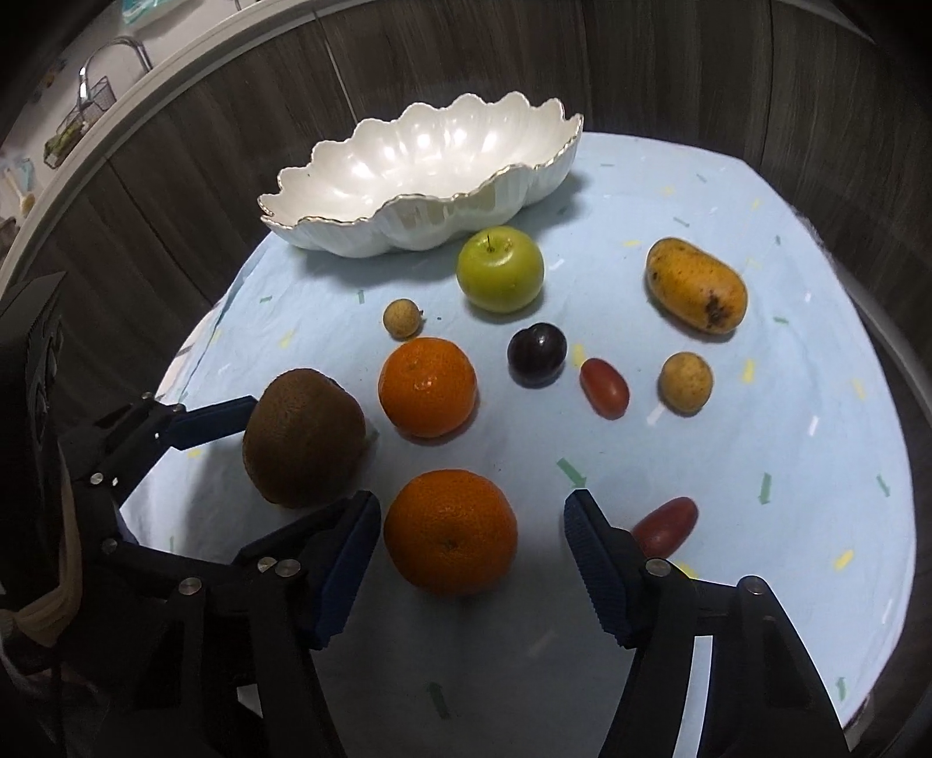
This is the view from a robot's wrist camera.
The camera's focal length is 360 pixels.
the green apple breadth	1.8 in
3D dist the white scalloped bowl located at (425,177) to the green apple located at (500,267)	9.0 in
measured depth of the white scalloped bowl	12.5 in
